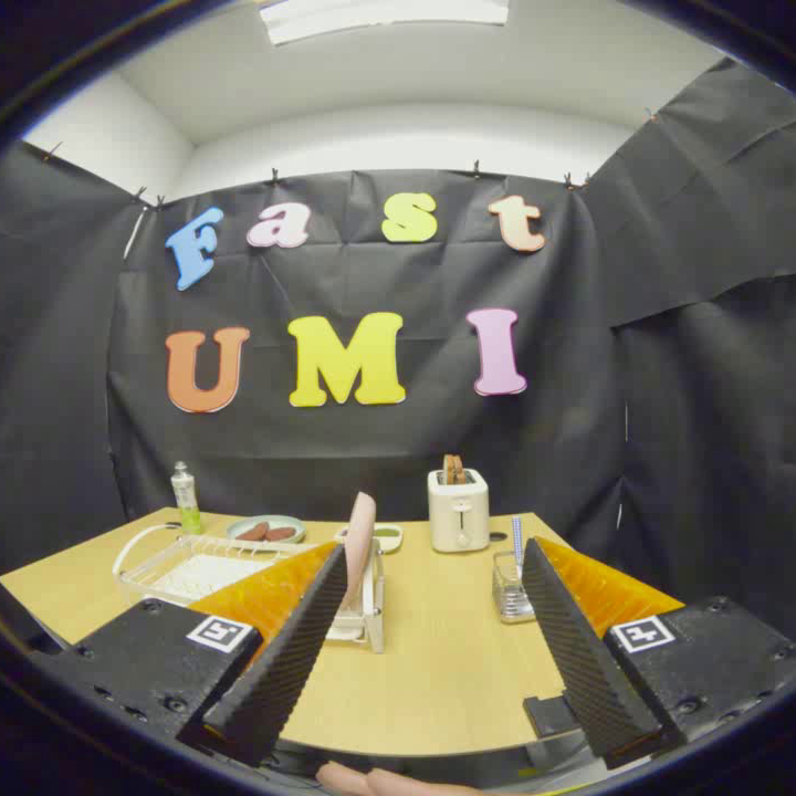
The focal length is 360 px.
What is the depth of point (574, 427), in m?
1.090
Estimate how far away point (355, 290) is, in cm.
103.0
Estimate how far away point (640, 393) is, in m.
0.996
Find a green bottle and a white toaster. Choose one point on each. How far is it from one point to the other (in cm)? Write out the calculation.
Green bottle: pixel (187, 500), depth ≈ 66.8 cm
White toaster: pixel (460, 509), depth ≈ 68.8 cm
Gap in the image plane ≈ 64.9 cm
Depth gap = 68.8 − 66.8 = 2.0 cm
Total distance = √(gap in the image plane² + depth gap²) = √(64.9² + 2.0²) = 64.9 cm
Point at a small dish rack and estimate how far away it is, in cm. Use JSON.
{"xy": [370, 613], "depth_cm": 34.6}
